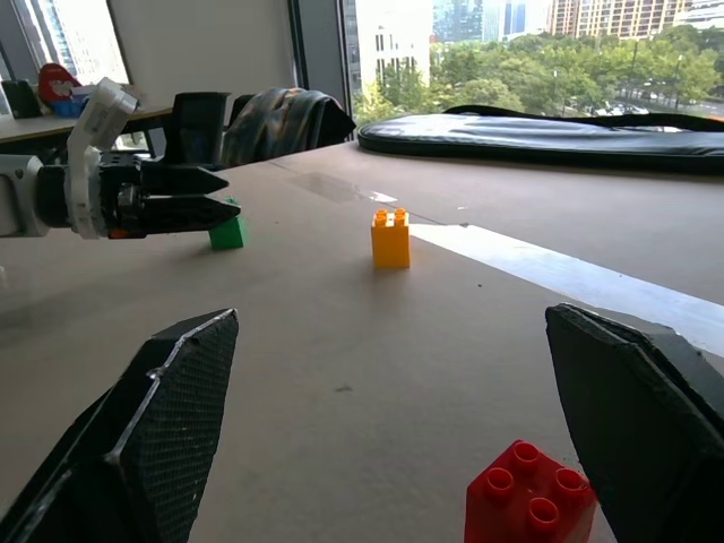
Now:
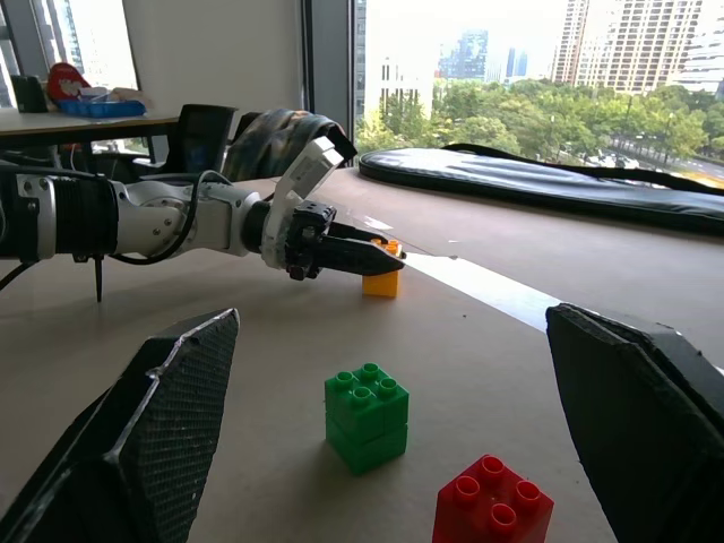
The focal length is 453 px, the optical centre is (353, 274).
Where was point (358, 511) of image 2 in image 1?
[381, 509]
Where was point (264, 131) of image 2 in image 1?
[258, 113]
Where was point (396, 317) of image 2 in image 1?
[409, 293]
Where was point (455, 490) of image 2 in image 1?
[486, 484]
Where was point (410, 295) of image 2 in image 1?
[422, 269]
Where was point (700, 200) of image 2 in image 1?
[723, 140]
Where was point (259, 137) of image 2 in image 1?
[254, 119]
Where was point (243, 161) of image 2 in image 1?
[241, 145]
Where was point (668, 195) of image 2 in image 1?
[688, 138]
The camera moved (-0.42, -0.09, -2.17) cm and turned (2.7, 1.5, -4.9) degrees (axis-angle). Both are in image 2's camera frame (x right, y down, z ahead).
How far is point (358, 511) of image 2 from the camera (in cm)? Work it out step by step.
In image 1: (381, 509)
Lens distortion: small
Corrected for the turn = (381, 509) rotated by (-2.7, -1.5, 4.9) degrees = (348, 538)
Shift in y = 538 - 511 = 27 px
Pixels from centre = 538 - 274 = 264 px
Depth = (focal length × move down - pixels from centre × move ahead) / shift = (453 × (-0.09) - 264 × (-2.17)) / 27 = (-40.77 - (-572.88)) / 27 = 532.11 / 27 = 19.7 cm
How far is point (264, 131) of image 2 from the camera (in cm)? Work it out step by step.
In image 1: (258, 113)
Lens distortion: small
Corrected for the turn = (258, 113) rotated by (-2.7, -1.5, 4.9) degrees = (260, 128)
Shift in x = 260 - 264 = -4 px, too small to triangulate
Depth ≈ 117.3 cm
